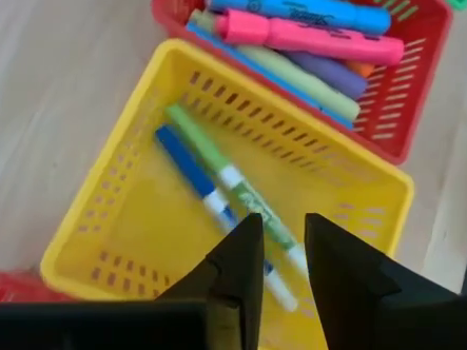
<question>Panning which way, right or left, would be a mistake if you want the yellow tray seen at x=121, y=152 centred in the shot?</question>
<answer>Right</answer>
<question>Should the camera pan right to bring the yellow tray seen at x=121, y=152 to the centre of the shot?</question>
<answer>No</answer>
